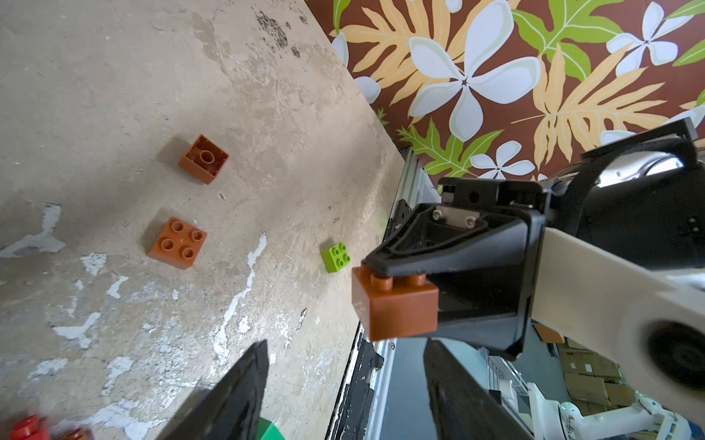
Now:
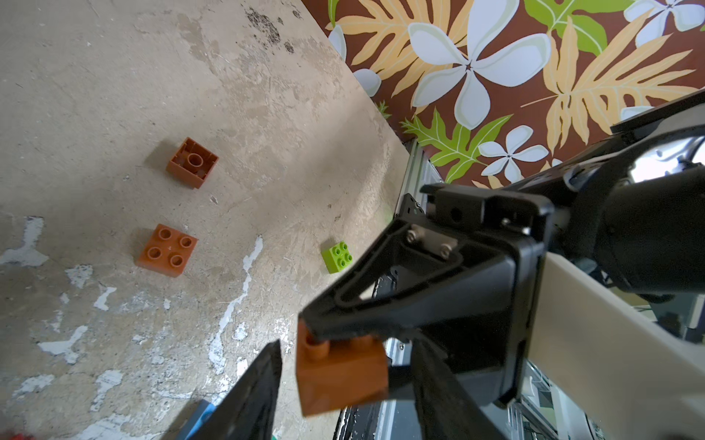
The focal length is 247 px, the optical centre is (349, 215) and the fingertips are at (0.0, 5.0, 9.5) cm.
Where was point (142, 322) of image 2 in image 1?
[151, 311]
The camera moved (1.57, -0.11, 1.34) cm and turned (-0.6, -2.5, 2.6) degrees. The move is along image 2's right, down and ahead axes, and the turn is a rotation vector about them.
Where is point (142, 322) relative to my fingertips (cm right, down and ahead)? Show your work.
Same point in image 1: (151, 311)
Lens distortion: small
Without the rotation = (151, 311) rotated by (0.6, 2.5, -2.6) degrees = (173, 313)
Shift in x = 173 - 142 = 31 px
Pixels from centre = 173 - 349 = -176 px
Depth = (focal length · move right - pixels from centre · move ahead) / shift = (247 · 1.57 - (-176) · 1.34) / 31 = (387.79 - (-235.84)) / 31 = 623.63 / 31 = 20.1 cm
Right of the camera ≈ -16.9 cm
Down from the camera ≈ 8.1 cm
From the fingertips = (right, down, depth) - fingertips = (-16.9, 8.1, 20.1) - (0.0, 5.0, 9.5) = (-16.9, 3.1, 10.6) cm
Between the fingers? no
